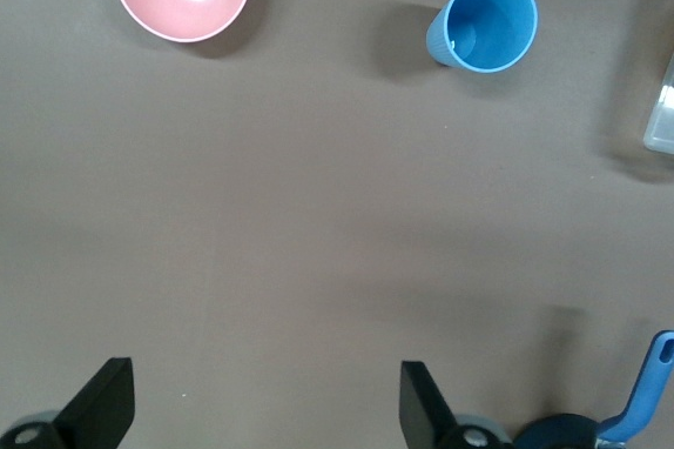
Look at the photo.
What distance along the pointing axis separates the jaws from the blue cup at <484, 27>? About 0.334 m.
to reach the blue cup at <484, 27> do the jaws go right? Yep.
